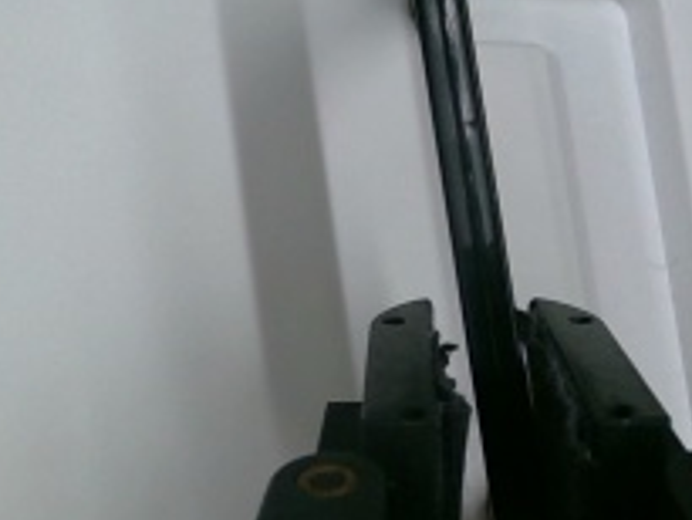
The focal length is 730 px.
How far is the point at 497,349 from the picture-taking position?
0.095 m

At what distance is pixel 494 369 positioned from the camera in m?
0.095

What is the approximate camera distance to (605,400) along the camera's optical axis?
7.6 cm

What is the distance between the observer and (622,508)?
0.239 feet

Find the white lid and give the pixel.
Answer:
(72, 244)

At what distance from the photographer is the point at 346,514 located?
0.216ft

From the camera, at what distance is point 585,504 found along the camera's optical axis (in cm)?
7.4

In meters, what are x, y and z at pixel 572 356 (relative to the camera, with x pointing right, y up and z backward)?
(0.028, -0.012, -0.087)

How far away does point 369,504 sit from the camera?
0.219 ft

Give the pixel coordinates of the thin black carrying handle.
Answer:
(467, 160)

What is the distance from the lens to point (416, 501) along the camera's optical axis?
0.248ft
